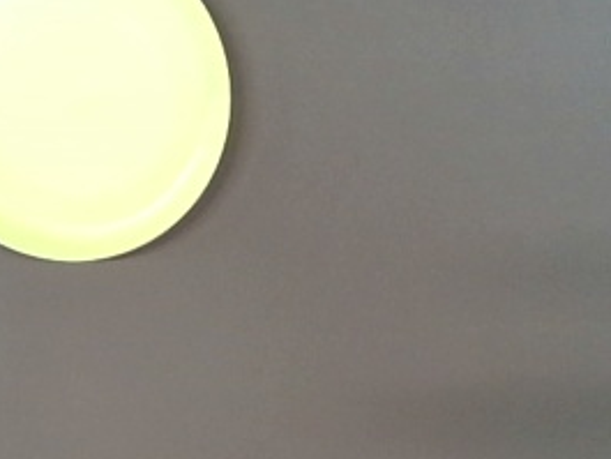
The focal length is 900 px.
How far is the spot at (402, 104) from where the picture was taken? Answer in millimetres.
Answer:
531 millimetres
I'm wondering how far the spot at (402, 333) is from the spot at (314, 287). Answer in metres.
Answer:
0.062 metres
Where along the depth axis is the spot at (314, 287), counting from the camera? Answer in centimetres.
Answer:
54.7 centimetres
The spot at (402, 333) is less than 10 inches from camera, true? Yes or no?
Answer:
No
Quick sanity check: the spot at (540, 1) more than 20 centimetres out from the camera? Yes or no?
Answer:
Yes
